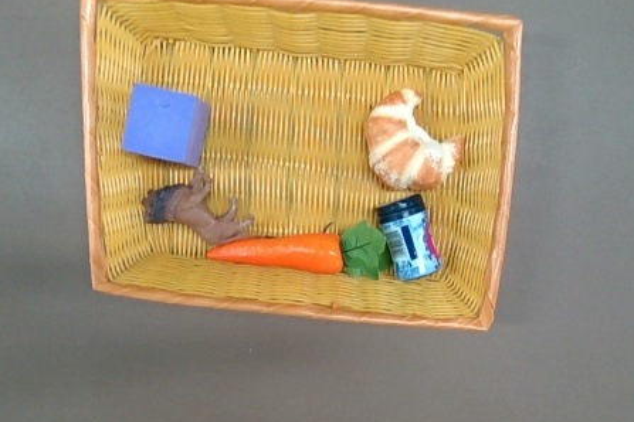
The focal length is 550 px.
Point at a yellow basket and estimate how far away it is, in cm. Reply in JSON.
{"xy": [290, 68], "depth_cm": 54.7}
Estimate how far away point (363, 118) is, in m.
0.56
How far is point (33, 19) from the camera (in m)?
0.55
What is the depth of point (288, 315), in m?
0.54
